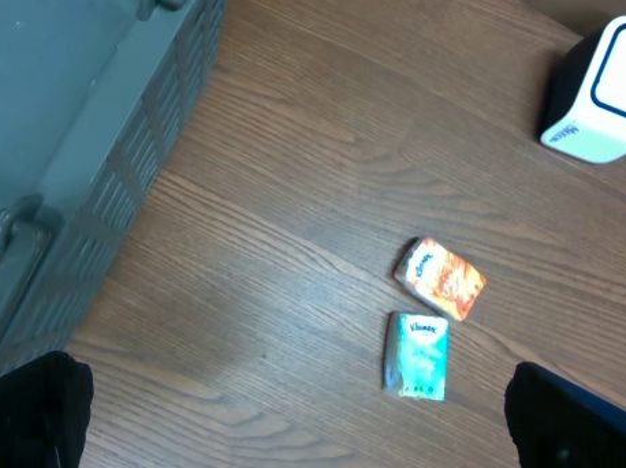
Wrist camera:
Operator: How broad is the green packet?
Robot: 54 mm
